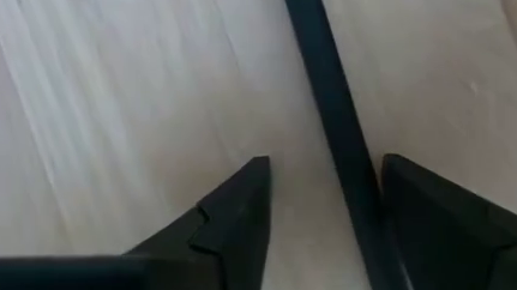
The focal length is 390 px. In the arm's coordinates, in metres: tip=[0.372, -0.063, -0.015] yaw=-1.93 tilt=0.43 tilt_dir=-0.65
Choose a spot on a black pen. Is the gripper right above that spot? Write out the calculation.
Black pen: at (319, 83)
Spot straight below the gripper: (323, 167)
Offset right in the image ≈ -0.004 m
Offset up in the image ≈ 0.022 m
Image right, in the arm's axes = (cos(yaw), sin(yaw)) = (cos(-1.93), sin(-1.93)) = (-0.352, -0.936)
Image up, in the arm's axes = (-sin(yaw), cos(yaw)) = (0.936, -0.352)
Move = offset right × image right + offset up × image up = -0.004 × (-0.352, -0.936) + 0.022 × (0.936, -0.352) = (0.022, -0.004) m
New position = tip + move = (0.372, -0.063) + (0.022, -0.004) = (0.394, -0.067) m
Length of the move = √(0.022² + (-0.004)²) = 0.022 m
Lined up (within 0.02 m)? 0.022 ≥ 0.02, so no
